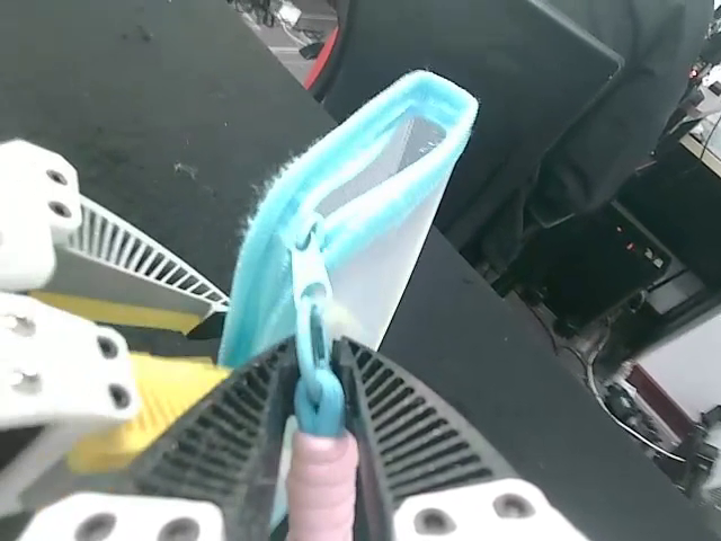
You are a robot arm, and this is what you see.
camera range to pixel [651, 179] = 51 in.
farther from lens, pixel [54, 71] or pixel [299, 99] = Pixel [299, 99].
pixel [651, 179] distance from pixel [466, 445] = 56 in.
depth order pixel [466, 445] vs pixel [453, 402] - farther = Pixel [453, 402].
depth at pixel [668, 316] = 56 in.
